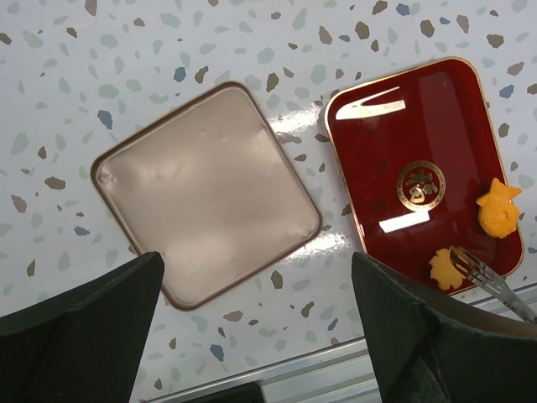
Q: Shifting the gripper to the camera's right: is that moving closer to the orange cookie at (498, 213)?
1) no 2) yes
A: 2)
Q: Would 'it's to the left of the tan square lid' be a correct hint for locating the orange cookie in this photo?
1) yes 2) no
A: 2)
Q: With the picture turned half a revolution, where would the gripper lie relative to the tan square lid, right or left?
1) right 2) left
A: 2)
